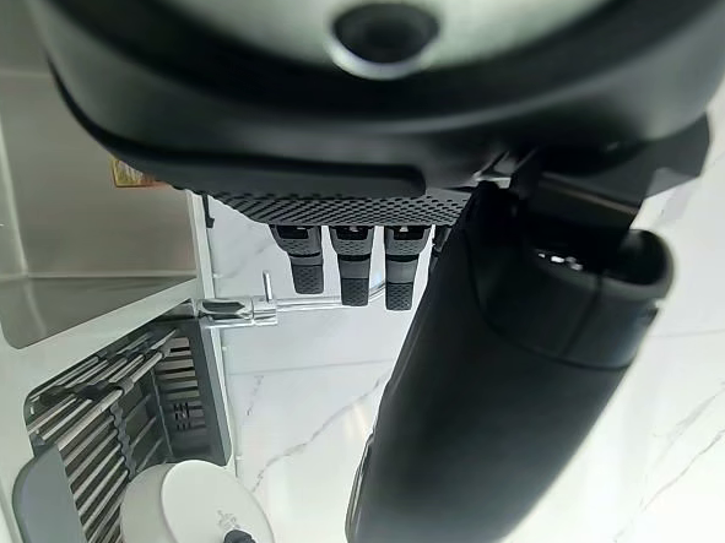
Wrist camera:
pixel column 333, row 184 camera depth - 2.7 inches
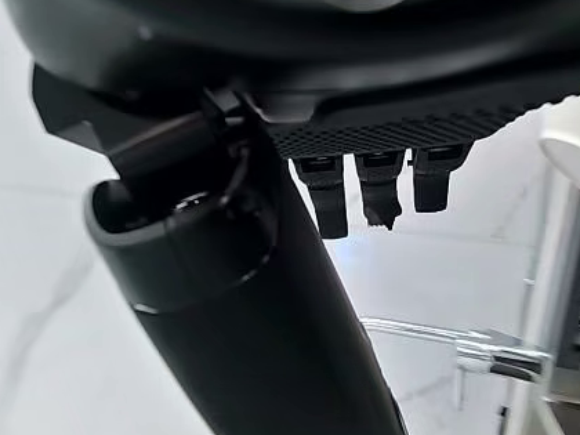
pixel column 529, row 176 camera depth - 20.8 inches
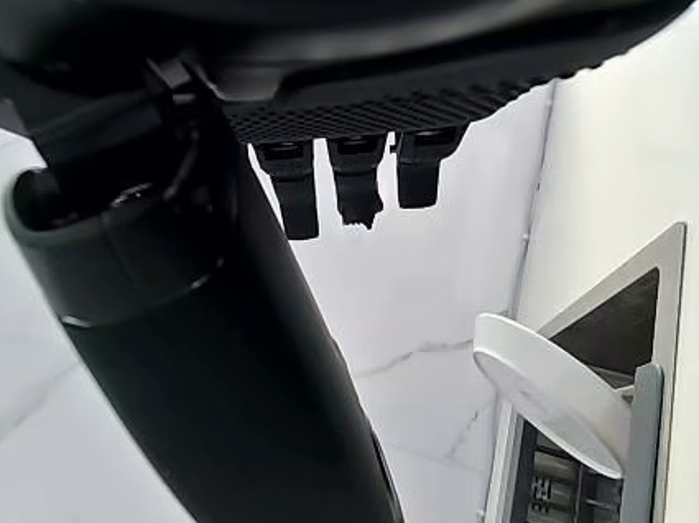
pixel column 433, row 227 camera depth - 31.8 inches
